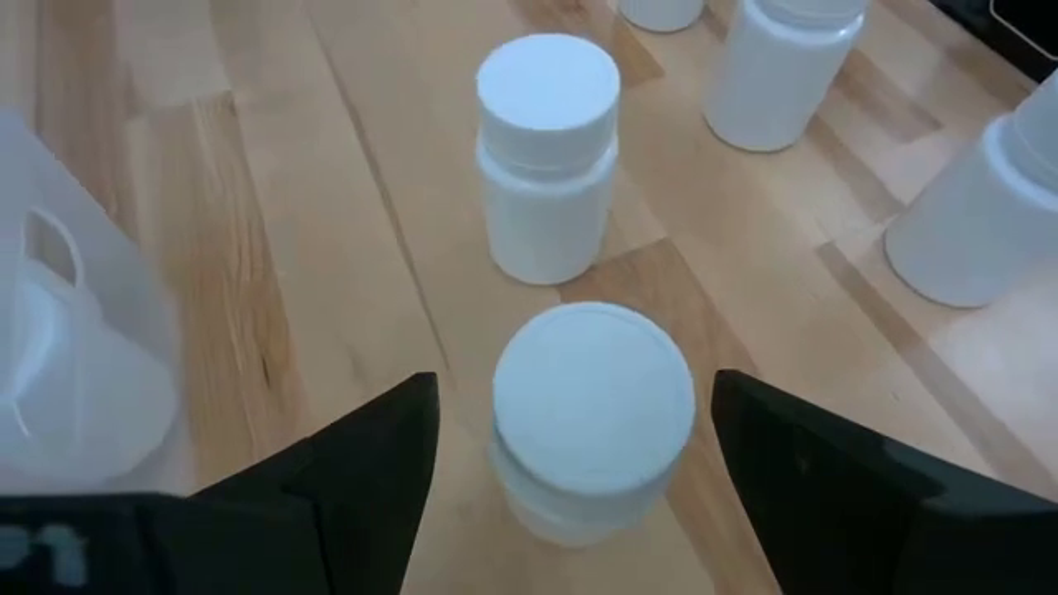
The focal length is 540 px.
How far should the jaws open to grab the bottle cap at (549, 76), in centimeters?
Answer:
3.3
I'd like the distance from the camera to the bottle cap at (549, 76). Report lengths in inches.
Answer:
5.1
